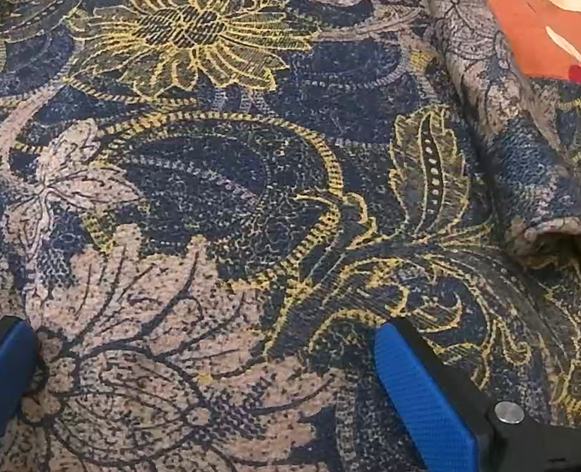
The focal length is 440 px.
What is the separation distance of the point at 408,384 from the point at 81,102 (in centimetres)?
13.8

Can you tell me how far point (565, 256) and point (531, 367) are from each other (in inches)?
2.23

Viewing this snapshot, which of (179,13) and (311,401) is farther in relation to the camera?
(179,13)

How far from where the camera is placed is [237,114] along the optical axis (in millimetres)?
146

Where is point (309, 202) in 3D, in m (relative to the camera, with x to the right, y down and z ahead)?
(0.006, -0.010, 0.135)

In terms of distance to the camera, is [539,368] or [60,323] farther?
[539,368]

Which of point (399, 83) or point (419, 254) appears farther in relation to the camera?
point (399, 83)

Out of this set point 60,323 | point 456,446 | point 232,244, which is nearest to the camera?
point 456,446

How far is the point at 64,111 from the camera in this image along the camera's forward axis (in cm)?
13.5

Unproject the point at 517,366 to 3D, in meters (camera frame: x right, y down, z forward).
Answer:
(0.074, 0.042, 0.121)

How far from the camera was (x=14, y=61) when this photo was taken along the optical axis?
0.147 metres

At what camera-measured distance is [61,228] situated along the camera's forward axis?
0.111m

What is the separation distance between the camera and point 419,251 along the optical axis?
13.6cm

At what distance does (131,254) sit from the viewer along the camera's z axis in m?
0.112

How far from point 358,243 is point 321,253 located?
0.013m

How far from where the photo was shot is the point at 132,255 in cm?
11.1

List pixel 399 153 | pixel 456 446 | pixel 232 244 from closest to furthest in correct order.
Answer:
pixel 456 446
pixel 232 244
pixel 399 153

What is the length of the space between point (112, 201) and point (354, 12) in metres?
0.141

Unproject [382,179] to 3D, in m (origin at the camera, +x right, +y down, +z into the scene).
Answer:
(0.032, -0.019, 0.147)

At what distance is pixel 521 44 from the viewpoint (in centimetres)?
24.2

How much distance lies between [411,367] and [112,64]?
14.6 centimetres

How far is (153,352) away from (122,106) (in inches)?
3.48

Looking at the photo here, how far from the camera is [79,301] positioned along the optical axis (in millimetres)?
101
